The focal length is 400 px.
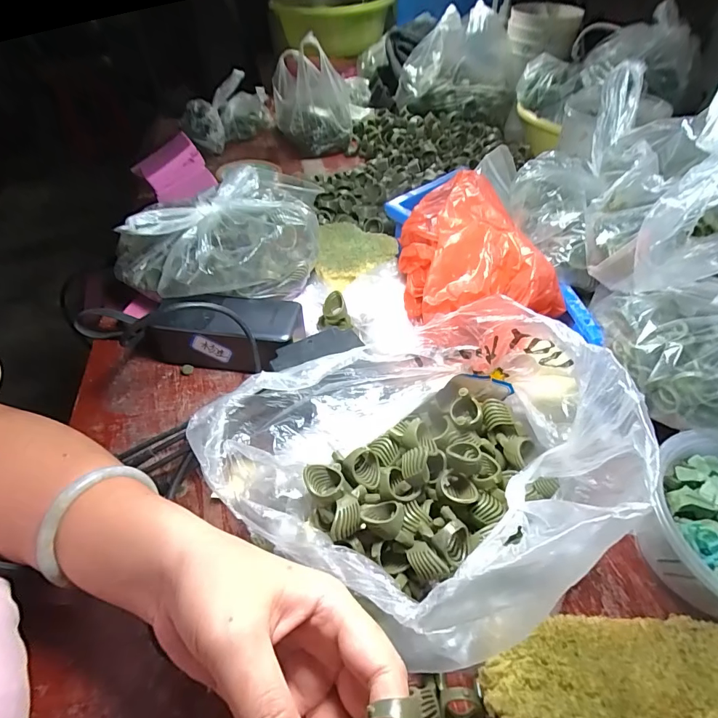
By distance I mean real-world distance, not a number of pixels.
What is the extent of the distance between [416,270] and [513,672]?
0.289 m

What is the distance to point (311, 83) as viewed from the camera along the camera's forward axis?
66.9 cm

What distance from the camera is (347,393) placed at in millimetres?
293

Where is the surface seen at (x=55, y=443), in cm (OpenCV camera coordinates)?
(-20.1, 5.6, 26.8)

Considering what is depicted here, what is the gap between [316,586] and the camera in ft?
0.620

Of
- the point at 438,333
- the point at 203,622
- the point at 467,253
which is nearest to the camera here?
the point at 203,622

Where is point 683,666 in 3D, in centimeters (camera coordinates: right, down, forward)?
(15.8, 15.0, 19.6)

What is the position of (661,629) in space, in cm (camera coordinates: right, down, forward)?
(16.3, 14.6, 21.7)

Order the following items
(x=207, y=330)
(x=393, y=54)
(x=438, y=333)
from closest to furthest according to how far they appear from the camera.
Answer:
(x=438, y=333)
(x=207, y=330)
(x=393, y=54)

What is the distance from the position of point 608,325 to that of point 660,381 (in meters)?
0.053

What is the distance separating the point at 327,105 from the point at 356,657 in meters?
0.785

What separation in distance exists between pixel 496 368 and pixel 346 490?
0.136m

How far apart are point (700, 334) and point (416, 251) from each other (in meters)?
0.207

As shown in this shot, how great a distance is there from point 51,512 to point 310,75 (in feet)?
2.258

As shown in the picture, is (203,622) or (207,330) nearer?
(203,622)

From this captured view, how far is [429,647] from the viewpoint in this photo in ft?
0.663

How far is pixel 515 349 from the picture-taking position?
276mm

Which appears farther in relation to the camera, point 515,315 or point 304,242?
point 304,242

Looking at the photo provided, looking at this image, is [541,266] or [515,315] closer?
[515,315]

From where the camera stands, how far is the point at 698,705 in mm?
179

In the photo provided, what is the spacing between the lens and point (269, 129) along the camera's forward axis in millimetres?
736

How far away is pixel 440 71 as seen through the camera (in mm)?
689

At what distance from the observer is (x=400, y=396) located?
0.295 m
